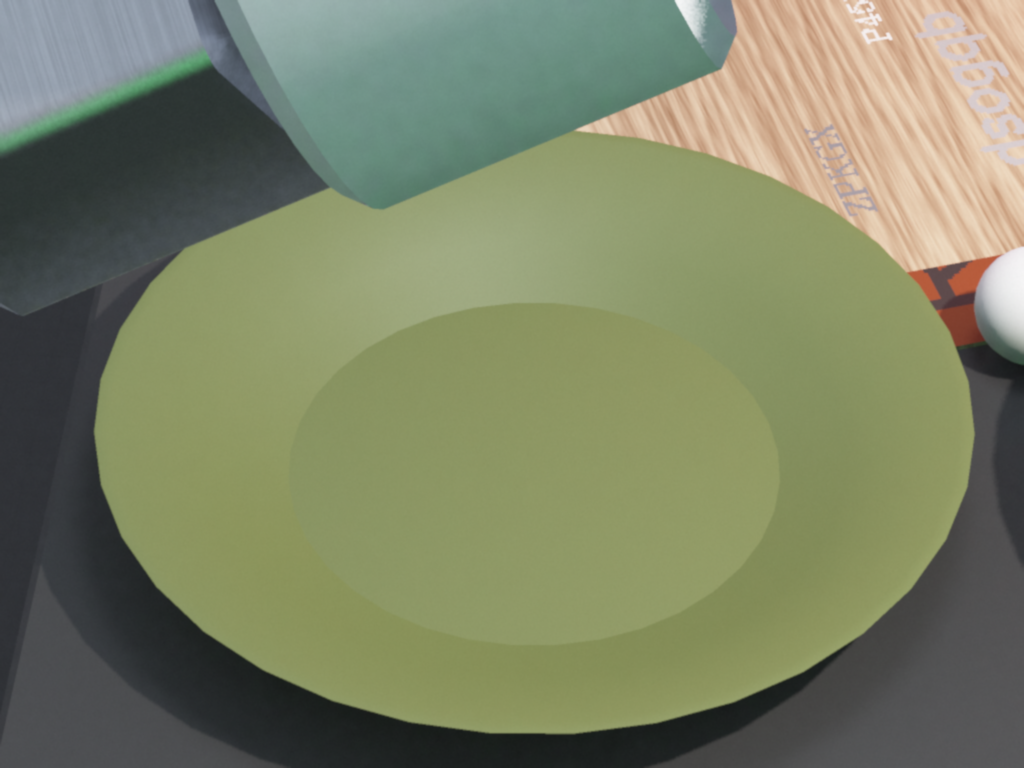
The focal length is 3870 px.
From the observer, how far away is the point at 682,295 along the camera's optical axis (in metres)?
0.884

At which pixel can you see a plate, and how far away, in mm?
[538, 439], 854 mm

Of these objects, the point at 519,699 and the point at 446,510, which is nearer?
the point at 519,699

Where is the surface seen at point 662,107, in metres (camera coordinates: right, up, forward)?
(0.037, 0.068, 0.946)

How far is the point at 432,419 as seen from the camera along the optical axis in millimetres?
859

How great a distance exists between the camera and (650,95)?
46.5 centimetres

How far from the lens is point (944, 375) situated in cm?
84.4

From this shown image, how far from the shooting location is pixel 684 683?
30.79 inches

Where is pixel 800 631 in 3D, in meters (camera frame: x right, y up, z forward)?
(0.059, -0.051, 0.792)

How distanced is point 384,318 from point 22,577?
1.207 meters

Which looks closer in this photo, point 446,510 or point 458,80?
point 458,80

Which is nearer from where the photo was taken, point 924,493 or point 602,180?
point 924,493

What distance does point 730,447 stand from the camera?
2.795 ft

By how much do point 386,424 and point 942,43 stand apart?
196mm

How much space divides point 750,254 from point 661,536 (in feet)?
0.276

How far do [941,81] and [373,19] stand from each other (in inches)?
20.80

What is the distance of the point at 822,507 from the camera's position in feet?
2.729

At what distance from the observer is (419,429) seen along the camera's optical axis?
2.810ft
